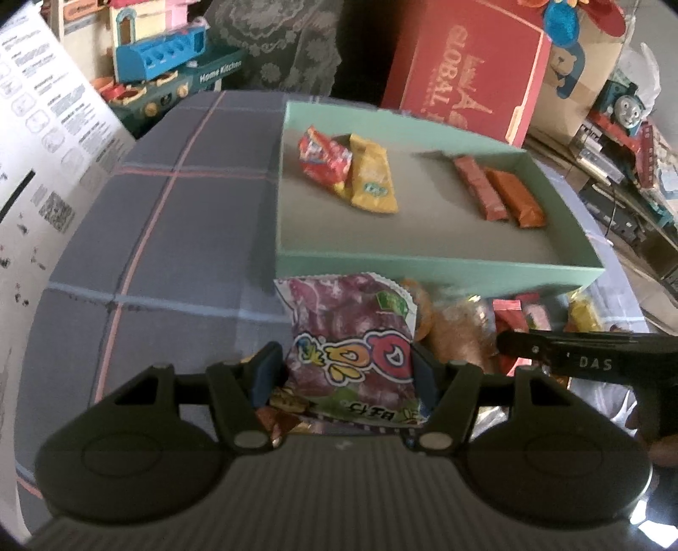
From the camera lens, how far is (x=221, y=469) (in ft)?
0.159

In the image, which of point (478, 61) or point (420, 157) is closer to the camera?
point (420, 157)

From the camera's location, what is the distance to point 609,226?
2.698 ft

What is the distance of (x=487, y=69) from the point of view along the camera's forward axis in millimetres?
524

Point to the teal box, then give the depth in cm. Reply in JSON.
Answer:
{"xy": [436, 264], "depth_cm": 23.4}

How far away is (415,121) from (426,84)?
0.911 ft

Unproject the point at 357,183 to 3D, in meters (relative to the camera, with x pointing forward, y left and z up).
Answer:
(0.328, -0.017, 0.094)

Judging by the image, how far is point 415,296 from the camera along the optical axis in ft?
0.803

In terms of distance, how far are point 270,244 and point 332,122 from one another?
0.196 m

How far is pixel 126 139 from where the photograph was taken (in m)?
0.418

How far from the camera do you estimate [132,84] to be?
51.0cm

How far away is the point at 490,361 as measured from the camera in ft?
0.712

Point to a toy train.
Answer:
(627, 106)

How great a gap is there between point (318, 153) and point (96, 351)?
0.965 feet

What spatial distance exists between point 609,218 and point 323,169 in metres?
1.108

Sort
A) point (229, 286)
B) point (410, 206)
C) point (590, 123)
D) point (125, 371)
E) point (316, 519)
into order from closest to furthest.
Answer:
point (316, 519) < point (125, 371) < point (229, 286) < point (410, 206) < point (590, 123)

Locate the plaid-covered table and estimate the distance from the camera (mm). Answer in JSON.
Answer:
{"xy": [170, 212], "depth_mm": 277}

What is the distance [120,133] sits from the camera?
40.4 centimetres

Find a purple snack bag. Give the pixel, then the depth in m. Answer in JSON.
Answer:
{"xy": [351, 338], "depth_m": 0.139}

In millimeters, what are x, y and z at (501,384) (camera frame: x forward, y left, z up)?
(83, -49, -35)
